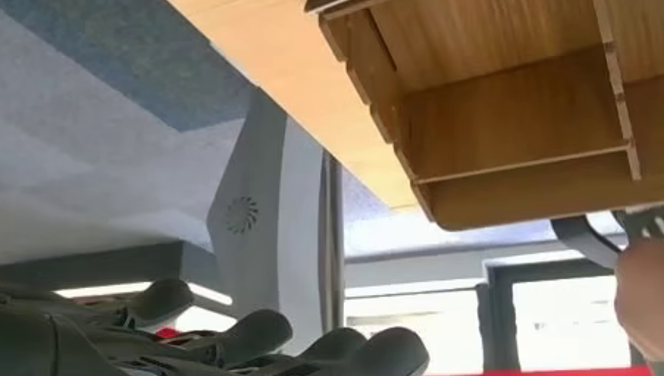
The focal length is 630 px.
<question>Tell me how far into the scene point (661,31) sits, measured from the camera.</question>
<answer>12.1 in.</answer>
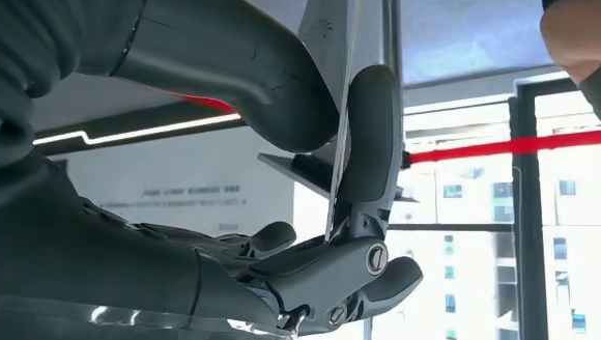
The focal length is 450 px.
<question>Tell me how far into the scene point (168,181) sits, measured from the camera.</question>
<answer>164.2 in.</answer>
